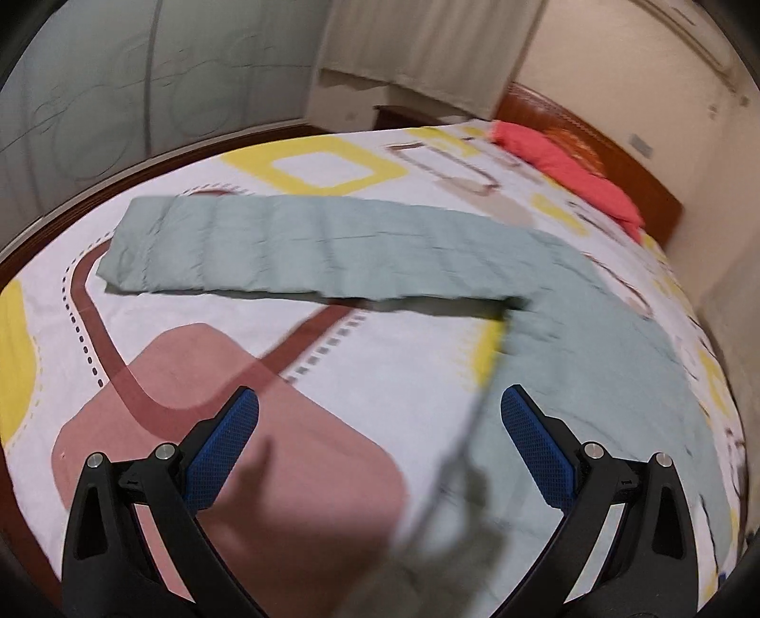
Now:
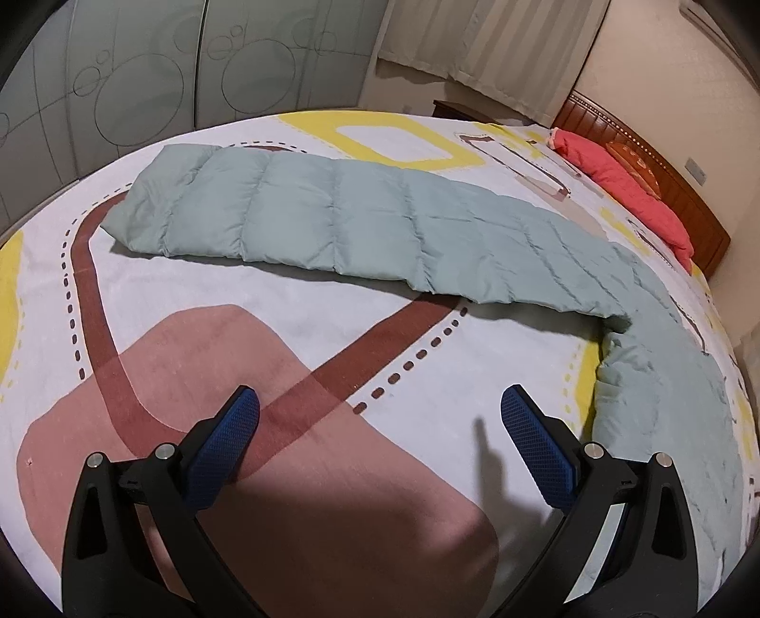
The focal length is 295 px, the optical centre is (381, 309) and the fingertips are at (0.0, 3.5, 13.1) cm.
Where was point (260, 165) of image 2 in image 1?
[209, 212]
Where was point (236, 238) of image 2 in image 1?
[198, 274]
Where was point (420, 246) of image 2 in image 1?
[330, 264]
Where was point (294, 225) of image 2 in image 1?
[237, 259]
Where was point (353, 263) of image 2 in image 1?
[278, 283]
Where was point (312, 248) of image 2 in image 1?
[250, 276]
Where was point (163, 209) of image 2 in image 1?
[141, 256]
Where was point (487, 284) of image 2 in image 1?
[382, 286]
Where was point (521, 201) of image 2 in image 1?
[432, 207]
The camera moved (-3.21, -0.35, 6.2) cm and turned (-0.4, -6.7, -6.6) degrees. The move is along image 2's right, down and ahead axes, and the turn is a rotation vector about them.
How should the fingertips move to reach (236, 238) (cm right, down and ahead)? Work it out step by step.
Same point in image 1: (198, 274)
Lens distortion: too large to triangulate
Depth ~ 14.3 cm
Right of the camera ~ -7.9 cm
Down from the camera ~ -3.9 cm
Offset = (right, down, depth) - fingertips = (-7.9, -3.9, 14.3) - (0.0, 3.5, 13.1) = (-7.9, -7.4, 1.2) cm
Between the fingers? no
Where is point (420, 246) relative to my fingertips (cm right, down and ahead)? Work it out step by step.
Same point in image 1: (330, 264)
Lens distortion: small
Corrected for the turn = (330, 264) rotated by (0.4, 6.7, 6.6) degrees = (370, 259)
Parallax in x = 370 - 420 = -50 px
Pixels from centre = 370 - 381 = -11 px
Depth = (focal length * move right - pixels from centre * move ahead) / parallax = (295 * (-3.21) - (-11) * 6.2) / (-50) = (-946.95 - (-68.2)) / (-50) = -878.75 / (-50) = 17.6 cm
Right of the camera = (x - centre x) * depth / focal length = (420 - 381) * 17.6 / 295 = 2.3 cm
Down from the camera = (y - centre y) * depth / focal length = (246 - 309) * 17.6 / 295 = -3.8 cm
Offset = (right, down, depth) - fingertips = (2.3, -3.8, 17.6) - (0.0, 3.5, 13.1) = (2.3, -7.3, 4.5) cm
Between the fingers? no
